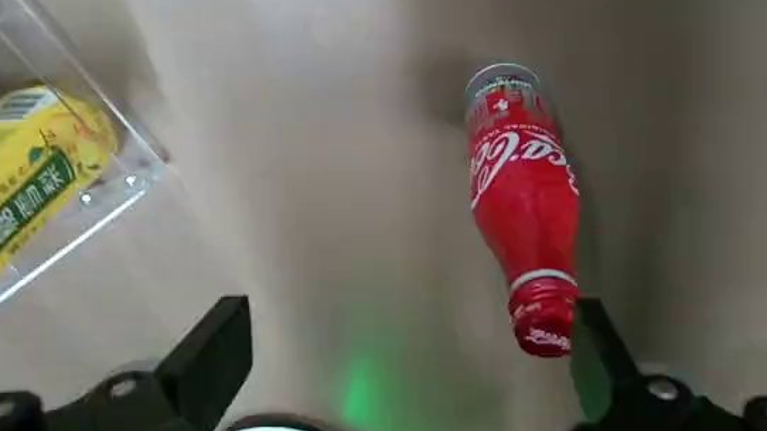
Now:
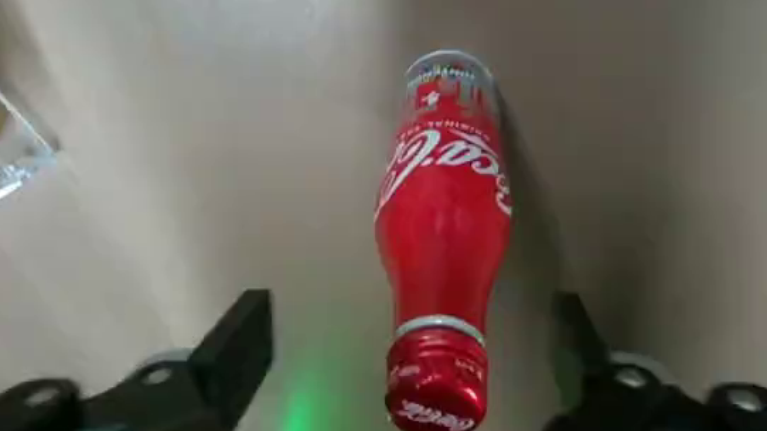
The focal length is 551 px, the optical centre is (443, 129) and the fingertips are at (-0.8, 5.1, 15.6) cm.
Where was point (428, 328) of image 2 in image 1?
[537, 279]
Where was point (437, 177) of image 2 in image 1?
[524, 169]
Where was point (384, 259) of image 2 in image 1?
[486, 235]
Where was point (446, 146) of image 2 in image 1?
[526, 144]
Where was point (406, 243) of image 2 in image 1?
[506, 221]
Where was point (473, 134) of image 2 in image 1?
[542, 134]
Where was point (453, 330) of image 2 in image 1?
[556, 278]
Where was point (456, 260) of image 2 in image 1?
[546, 230]
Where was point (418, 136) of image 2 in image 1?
[500, 137]
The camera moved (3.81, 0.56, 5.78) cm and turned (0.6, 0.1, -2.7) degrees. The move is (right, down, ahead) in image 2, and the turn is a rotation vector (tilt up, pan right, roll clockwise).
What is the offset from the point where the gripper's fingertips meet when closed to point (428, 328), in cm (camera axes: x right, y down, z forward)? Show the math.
Same point in image 1: (537, 279)
Lens distortion: small
With the camera's turn undone = (537, 279) rotated by (-0.6, -0.1, 2.7) degrees = (529, 289)
Parallax in x = 529 - 428 = 101 px
Pixels from centre = 529 - 443 = 86 px
Depth = (focal length × move right - pixels from centre × move ahead) / parallax = (551 × 3.81 - 86 × 5.78) / 101 = (2099.31 - 497.08) / 101 = 1602.23 / 101 = 15.9 cm
Right of the camera = (x - centre x) × depth / focal length = (428 - 443) × 15.9 / 551 = -0.4 cm
Down from the camera = (y - centre y) × depth / focal length = (328 - 129) × 15.9 / 551 = 5.7 cm
From the fingertips = (right, down, depth) - fingertips = (-0.4, 5.7, 15.9) - (-0.8, 5.1, 15.6) = (0.4, 0.6, 0.3) cm
Between the fingers? yes
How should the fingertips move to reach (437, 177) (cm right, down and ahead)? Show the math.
Same point in image 1: (524, 169)
Lens distortion: small
With the camera's turn undone = (524, 169) rotated by (-0.6, -0.1, 2.7) degrees = (521, 179)
Parallax in x = 521 - 437 = 84 px
Pixels from centre = 521 - 443 = 78 px
Depth = (focal length × move right - pixels from centre × move ahead) / parallax = (551 × 3.81 - 78 × 5.78) / 84 = (2099.31 - 450.84) / 84 = 1648.47 / 84 = 19.6 cm
Right of the camera = (x - centre x) × depth / focal length = (437 - 443) × 19.6 / 551 = -0.2 cm
Down from the camera = (y - centre y) × depth / focal length = (177 - 129) × 19.6 / 551 = 1.7 cm
From the fingertips = (right, down, depth) - fingertips = (-0.2, 1.7, 19.6) - (-0.8, 5.1, 15.6) = (0.6, -3.4, 4.0) cm
Between the fingers? no
